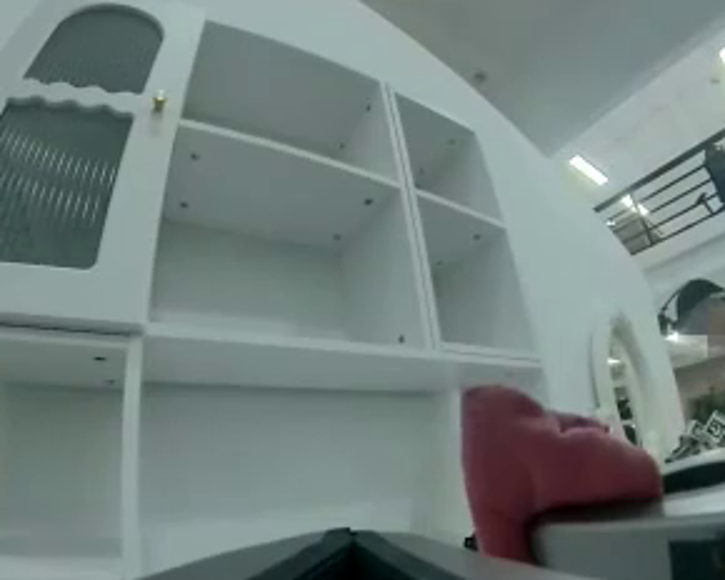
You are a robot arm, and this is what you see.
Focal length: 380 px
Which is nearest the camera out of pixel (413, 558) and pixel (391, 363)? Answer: pixel (413, 558)
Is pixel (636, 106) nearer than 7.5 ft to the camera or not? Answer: no
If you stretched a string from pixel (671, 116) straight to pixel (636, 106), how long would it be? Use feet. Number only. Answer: 1.6
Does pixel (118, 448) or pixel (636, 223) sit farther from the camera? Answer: pixel (636, 223)
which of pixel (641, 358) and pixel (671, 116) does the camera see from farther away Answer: pixel (671, 116)
